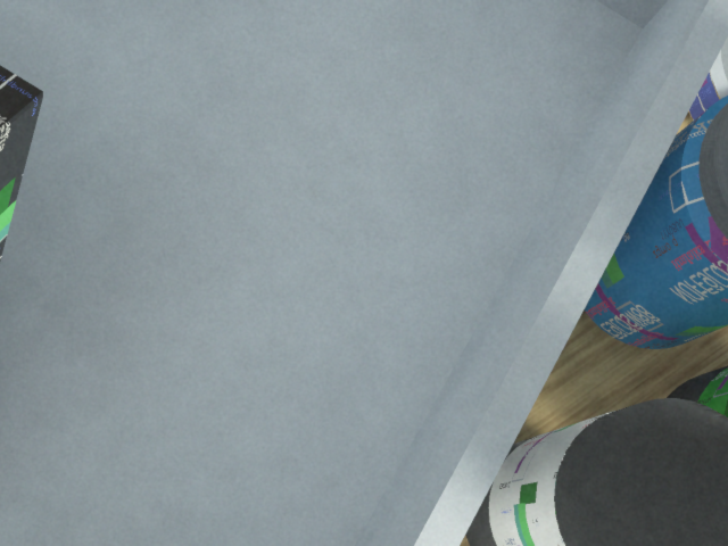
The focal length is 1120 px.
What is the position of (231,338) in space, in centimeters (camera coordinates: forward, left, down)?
(45.4, 5.4, 2.7)

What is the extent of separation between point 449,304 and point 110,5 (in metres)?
0.194

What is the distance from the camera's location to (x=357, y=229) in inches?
18.66

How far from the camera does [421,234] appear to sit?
1.568ft

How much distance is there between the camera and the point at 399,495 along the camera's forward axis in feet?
1.339

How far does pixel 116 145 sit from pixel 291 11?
0.098 meters

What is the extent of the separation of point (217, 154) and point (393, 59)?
90 mm

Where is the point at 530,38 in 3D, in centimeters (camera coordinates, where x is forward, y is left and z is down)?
(51.0, -7.6, -10.7)

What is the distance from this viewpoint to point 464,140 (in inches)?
19.37

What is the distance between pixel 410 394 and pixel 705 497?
0.638ft

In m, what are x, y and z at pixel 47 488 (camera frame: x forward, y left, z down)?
(0.428, 0.122, 0.083)

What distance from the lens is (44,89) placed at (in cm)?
46.7

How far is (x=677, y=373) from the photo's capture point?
48.5 centimetres

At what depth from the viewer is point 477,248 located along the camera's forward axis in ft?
1.577

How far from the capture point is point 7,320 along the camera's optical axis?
441 millimetres

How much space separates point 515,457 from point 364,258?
112mm

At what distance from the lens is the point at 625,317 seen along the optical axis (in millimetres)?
454
